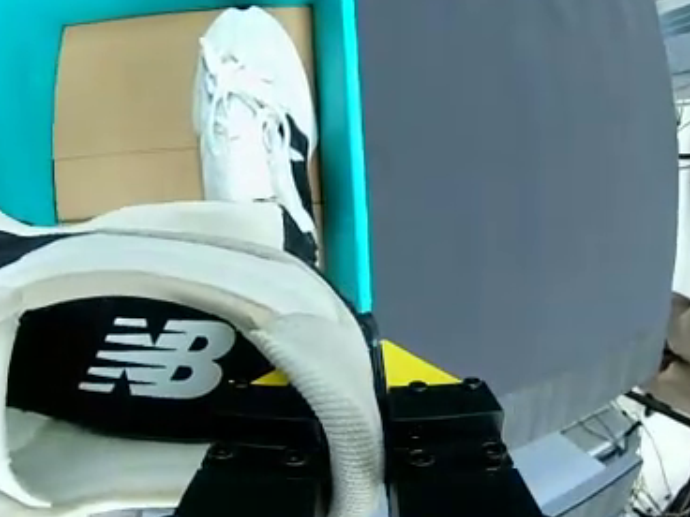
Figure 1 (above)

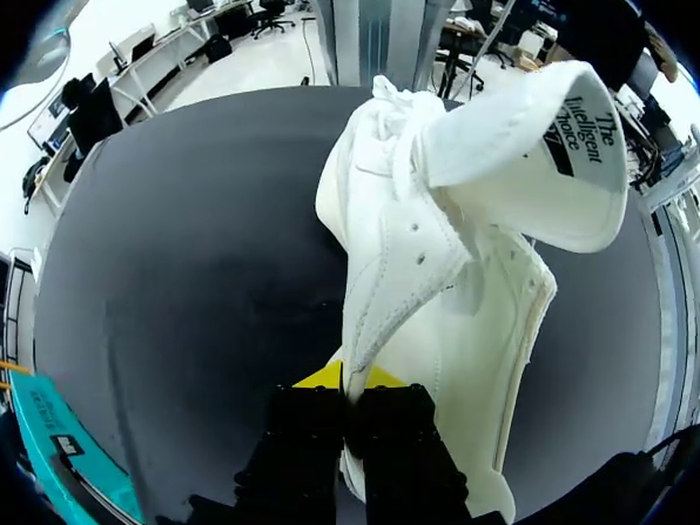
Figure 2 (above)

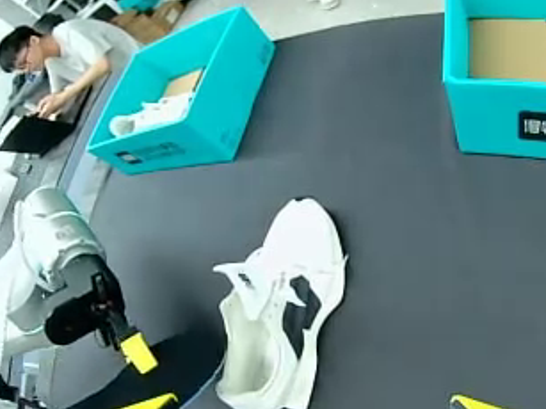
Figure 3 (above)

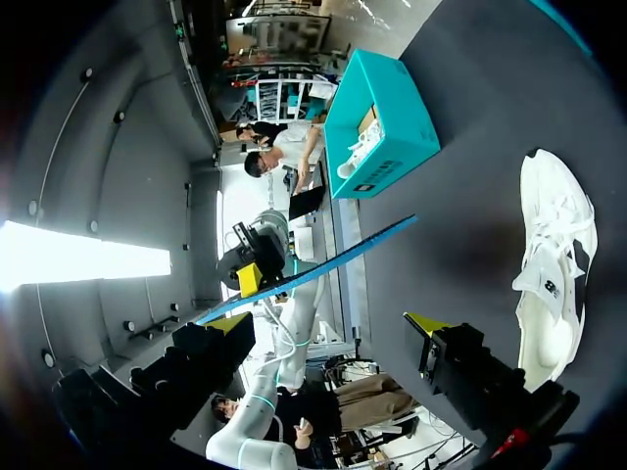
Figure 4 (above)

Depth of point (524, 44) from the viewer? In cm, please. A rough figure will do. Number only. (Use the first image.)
41

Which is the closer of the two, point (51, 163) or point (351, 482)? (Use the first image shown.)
point (351, 482)

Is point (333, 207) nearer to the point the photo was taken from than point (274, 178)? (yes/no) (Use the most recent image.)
Yes.

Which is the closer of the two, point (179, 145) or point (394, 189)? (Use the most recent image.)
point (394, 189)

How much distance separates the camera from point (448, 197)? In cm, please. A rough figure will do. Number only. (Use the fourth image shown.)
35

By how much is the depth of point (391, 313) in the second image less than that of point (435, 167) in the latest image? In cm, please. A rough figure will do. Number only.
30

